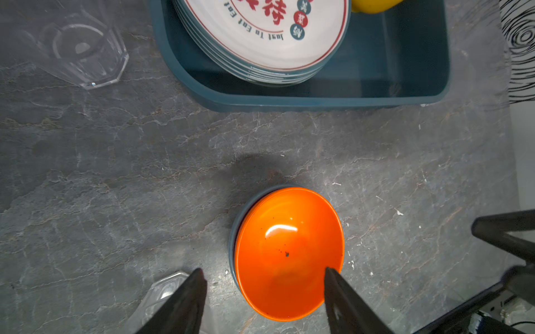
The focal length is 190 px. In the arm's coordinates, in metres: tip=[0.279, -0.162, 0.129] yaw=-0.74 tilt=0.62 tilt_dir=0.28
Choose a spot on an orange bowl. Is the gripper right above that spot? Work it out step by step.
Orange bowl: at (289, 254)
Spot straight below the gripper: (235, 239)
Gap right in the image ≈ 0.074 m
Gap up in the image ≈ -0.037 m
Image right, in the arm's axes = (cos(yaw), sin(yaw)) = (cos(-0.74), sin(-0.74)) = (0.738, -0.674)
Image up, in the arm's axes = (-sin(yaw), cos(yaw)) = (0.674, 0.738)
Move = gap right · image right + gap up · image up = 0.074 · (0.738, -0.674) + (-0.037) · (0.674, 0.738) = (0.030, -0.077) m
Target = tip + move = (0.279, -0.162) + (0.030, -0.077) = (0.309, -0.239) m
Distance to move = √(0.030² + (-0.077)²) = 0.083 m
Lined up (within 0.02 m)? 0.083 ≥ 0.02, so no
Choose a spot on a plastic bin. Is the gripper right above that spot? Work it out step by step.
Plastic bin: at (289, 101)
Spot straight below the gripper: (235, 239)
Gap right in the image ≈ 0.043 m
Gap up in the image ≈ 0.110 m
Image right, in the arm's axes = (cos(yaw), sin(yaw)) = (cos(-0.74), sin(-0.74)) = (0.738, -0.674)
Image up, in the arm's axes = (-sin(yaw), cos(yaw)) = (0.674, 0.738)
Move = gap right · image right + gap up · image up = 0.043 · (0.738, -0.674) + 0.110 · (0.674, 0.738) = (0.106, 0.052) m
Target = tip + move = (0.279, -0.162) + (0.106, 0.052) = (0.385, -0.110) m
Distance to move = √(0.106² + 0.052²) = 0.118 m
Lined up (within 0.02 m)? 0.118 ≥ 0.02, so no
